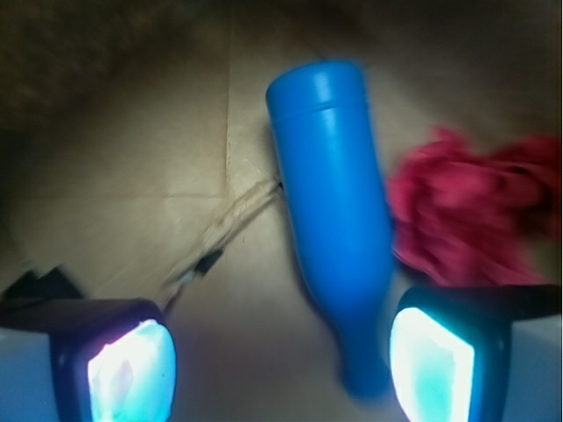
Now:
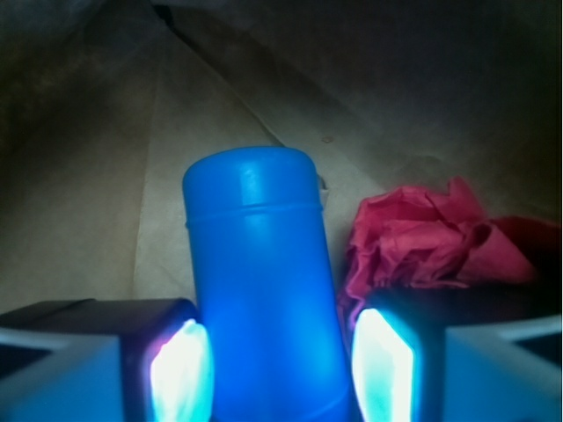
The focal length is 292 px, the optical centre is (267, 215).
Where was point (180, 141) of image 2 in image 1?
[254, 65]
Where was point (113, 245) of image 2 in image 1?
[208, 142]
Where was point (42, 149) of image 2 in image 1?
[139, 73]
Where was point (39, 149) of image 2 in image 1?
[136, 72]
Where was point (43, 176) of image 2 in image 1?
[143, 93]
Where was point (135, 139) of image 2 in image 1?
[217, 64]
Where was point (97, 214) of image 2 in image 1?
[193, 120]
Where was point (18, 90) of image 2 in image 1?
[119, 24]
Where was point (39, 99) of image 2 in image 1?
[133, 33]
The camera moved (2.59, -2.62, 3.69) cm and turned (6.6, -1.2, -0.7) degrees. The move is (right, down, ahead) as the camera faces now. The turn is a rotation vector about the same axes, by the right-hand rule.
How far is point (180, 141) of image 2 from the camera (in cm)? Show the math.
Same point in image 1: (254, 65)
Lens distortion: small
With the camera's turn undone = (254, 65) rotated by (-6.6, 1.2, 0.7) degrees = (262, 105)
Disparity in x = 262 − 180 = 82 px
Pixels from centre = 262 − 267 = -5 px
Depth = (focal length × move right − pixels from centre × move ahead) ÷ disparity = (292 × 2.59 − (-5) × 3.69) ÷ 82 = (756.28 − (-18.45)) ÷ 82 = 774.73 ÷ 82 = 9.4 cm
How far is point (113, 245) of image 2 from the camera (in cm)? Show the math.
Same point in image 1: (208, 142)
Lens distortion: small
With the camera's turn undone = (208, 142) rotated by (-6.6, 1.2, 0.7) degrees = (216, 176)
Disparity in x = 216 − 113 = 103 px
Pixels from centre = 216 − 267 = -51 px
Depth = (focal length × move right − pixels from centre × move ahead) ÷ disparity = (292 × 2.59 − (-51) × 3.69) ÷ 103 = (756.28 − (-188.19)) ÷ 103 = 944.47 ÷ 103 = 9.2 cm
